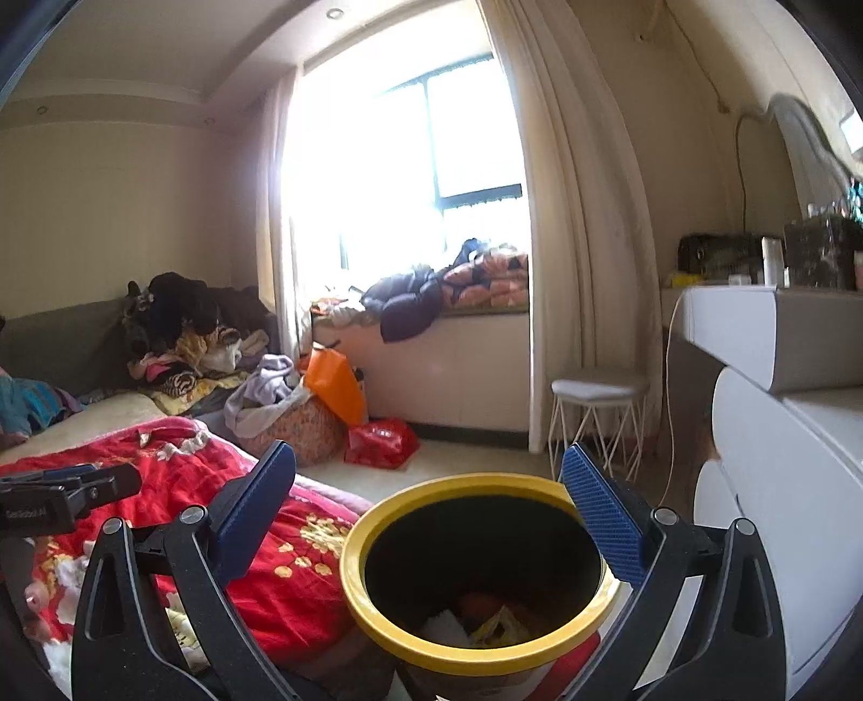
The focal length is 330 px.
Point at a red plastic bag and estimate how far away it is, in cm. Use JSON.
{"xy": [388, 441], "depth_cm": 154.4}
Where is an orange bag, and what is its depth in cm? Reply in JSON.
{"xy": [330, 378], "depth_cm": 158.5}
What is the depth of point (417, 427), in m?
1.766
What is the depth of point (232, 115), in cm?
194.6
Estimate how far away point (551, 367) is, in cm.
116.9
